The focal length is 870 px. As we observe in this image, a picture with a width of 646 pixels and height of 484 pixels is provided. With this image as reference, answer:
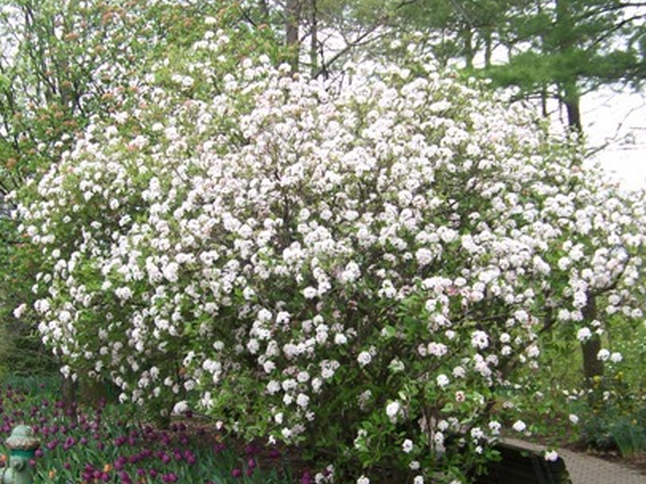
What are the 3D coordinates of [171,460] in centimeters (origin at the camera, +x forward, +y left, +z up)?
(674, 119, -172)

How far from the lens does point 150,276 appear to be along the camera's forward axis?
528cm

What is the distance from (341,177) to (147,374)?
234 cm

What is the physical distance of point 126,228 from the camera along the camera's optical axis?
6919mm

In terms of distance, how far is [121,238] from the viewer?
6.11 meters

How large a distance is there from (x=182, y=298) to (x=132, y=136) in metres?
2.73

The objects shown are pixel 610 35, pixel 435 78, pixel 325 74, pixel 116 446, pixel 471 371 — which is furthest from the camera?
pixel 325 74

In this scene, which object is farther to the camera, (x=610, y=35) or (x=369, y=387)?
(x=610, y=35)

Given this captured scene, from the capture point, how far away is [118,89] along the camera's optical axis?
878 centimetres

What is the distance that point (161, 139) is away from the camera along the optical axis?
6.74 meters

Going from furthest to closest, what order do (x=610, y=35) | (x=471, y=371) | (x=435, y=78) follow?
(x=610, y=35), (x=435, y=78), (x=471, y=371)

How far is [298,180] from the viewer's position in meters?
5.11

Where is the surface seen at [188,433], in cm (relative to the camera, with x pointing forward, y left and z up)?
(858, 134, -191)

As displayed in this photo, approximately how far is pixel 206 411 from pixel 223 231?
3.63 ft

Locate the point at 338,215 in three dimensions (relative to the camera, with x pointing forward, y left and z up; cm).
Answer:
(518, -9, 15)

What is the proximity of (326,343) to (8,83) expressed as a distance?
6730 mm

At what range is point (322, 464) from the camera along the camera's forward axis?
552 cm

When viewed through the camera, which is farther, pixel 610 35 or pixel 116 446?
pixel 610 35

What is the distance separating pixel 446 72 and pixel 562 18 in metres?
3.22

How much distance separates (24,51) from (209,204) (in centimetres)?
602

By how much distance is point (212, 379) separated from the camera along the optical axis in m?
5.28

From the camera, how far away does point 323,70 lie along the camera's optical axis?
11654mm
